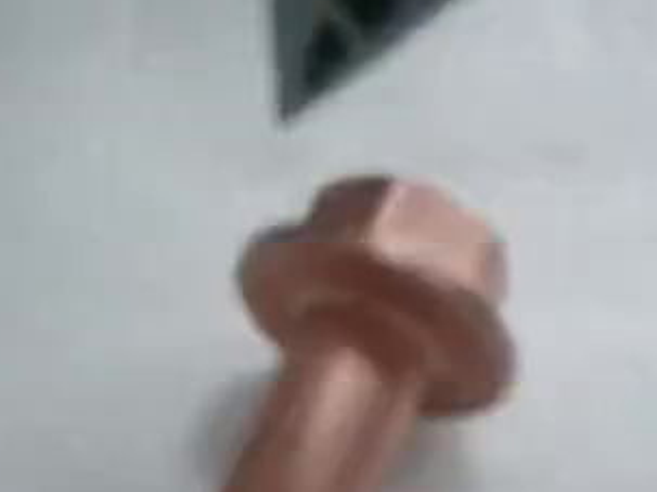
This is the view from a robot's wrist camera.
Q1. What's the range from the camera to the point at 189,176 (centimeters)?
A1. Roughly 15 centimeters.

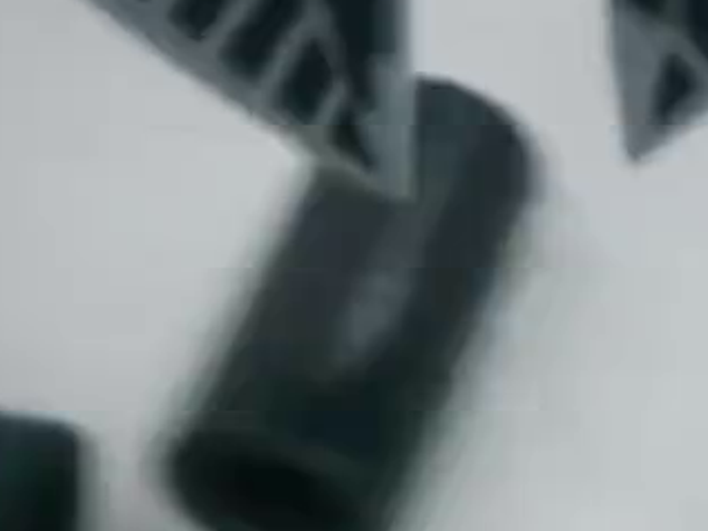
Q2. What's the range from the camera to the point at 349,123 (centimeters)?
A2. Roughly 10 centimeters.

